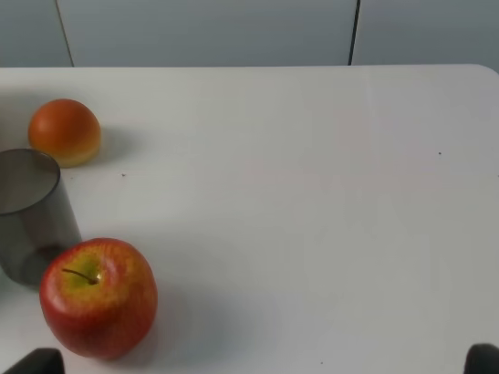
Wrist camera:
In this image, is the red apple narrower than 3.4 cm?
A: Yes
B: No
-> B
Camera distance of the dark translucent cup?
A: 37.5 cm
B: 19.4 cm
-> A
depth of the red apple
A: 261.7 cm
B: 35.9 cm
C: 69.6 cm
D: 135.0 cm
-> B
